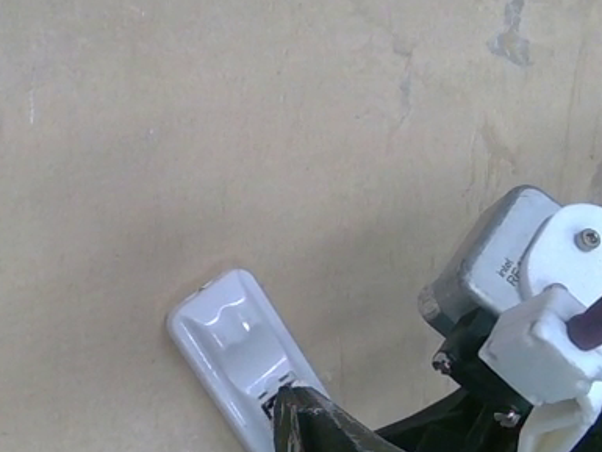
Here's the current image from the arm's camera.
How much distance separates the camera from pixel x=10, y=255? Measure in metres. 0.284 metres
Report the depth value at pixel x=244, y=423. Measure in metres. 0.312 metres
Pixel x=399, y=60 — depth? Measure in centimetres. 39.7 centimetres
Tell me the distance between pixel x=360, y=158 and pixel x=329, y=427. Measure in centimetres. 26.6 centimetres
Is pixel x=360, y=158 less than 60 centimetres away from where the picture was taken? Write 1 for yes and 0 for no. 1
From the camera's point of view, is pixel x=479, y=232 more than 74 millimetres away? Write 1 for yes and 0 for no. 1
